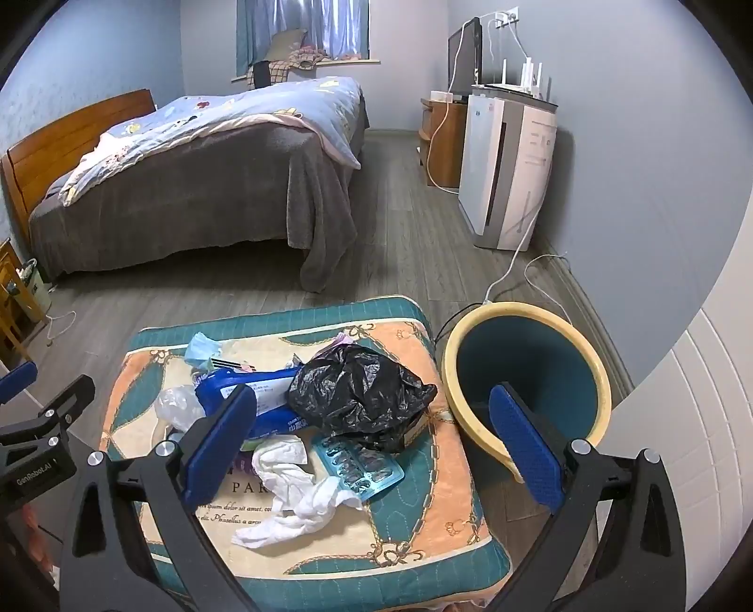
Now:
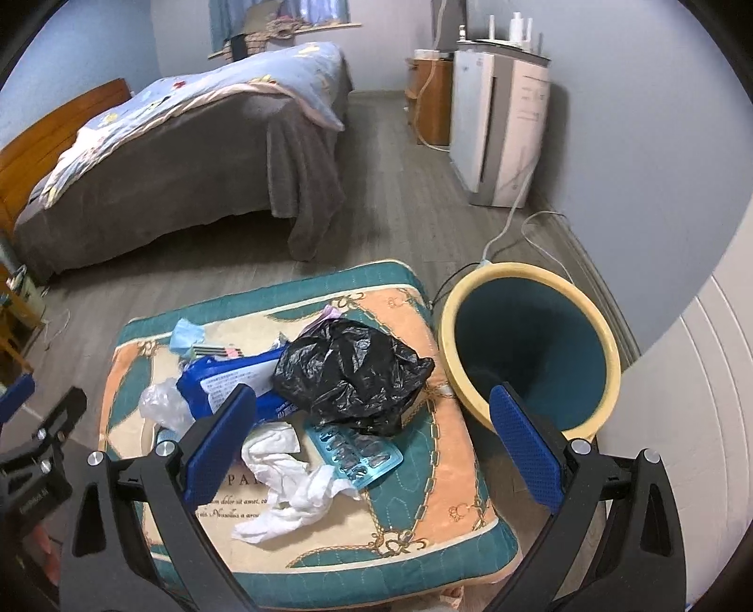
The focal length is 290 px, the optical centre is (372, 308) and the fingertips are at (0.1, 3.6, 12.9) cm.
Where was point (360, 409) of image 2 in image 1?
[368, 426]
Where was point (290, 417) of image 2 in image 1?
[300, 431]
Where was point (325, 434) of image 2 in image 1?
[332, 450]
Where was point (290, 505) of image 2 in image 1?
[294, 513]
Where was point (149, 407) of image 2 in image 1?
[166, 408]
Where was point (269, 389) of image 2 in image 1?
[283, 404]
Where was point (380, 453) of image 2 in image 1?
[383, 468]
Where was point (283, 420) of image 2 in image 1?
[294, 433]
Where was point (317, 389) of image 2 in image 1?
[328, 406]
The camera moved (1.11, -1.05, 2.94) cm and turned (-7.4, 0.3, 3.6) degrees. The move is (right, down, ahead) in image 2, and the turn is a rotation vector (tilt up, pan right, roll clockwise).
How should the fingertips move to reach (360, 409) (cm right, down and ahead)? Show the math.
In image 1: (368, 426)
Lens distortion: too large to triangulate
Depth by eye ≈ 24.4 cm
Right of the camera ≈ -1.1 cm
Down from the camera ≈ 8.9 cm
Offset = (right, down, depth) - fingertips = (-1.1, 8.9, 24.4) - (0.1, 3.6, 12.9) = (-1.2, 5.3, 11.5) cm
Between the fingers? no
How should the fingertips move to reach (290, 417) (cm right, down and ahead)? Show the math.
In image 1: (300, 431)
Lens distortion: too large to triangulate
Depth by eye ≈ 28.9 cm
Right of the camera ≈ -8.9 cm
Down from the camera ≈ 11.8 cm
Offset = (right, down, depth) - fingertips = (-8.9, 11.8, 28.9) - (0.1, 3.6, 12.9) = (-9.0, 8.2, 16.0) cm
Between the fingers? no
